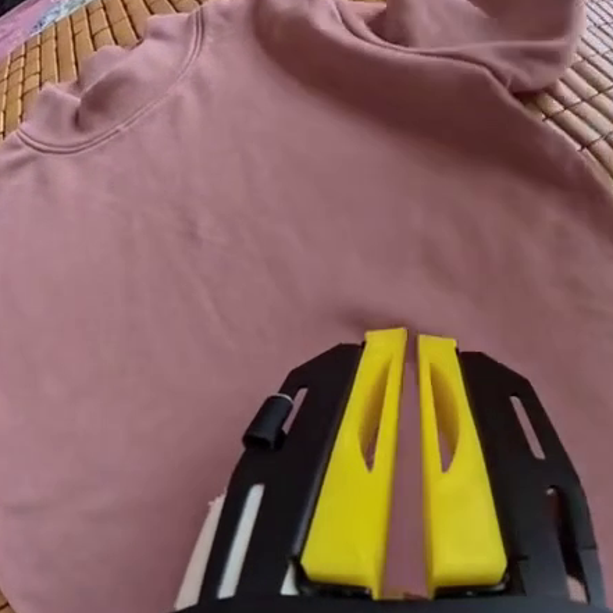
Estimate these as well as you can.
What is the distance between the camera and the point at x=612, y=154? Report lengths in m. about 0.29 m
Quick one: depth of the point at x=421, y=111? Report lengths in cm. about 31 cm
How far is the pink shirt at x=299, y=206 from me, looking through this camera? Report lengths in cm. about 31 cm
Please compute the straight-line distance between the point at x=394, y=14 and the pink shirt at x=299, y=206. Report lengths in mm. about 231 mm
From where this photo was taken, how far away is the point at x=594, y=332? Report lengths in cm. about 24 cm
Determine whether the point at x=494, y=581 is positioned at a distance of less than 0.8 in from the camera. no
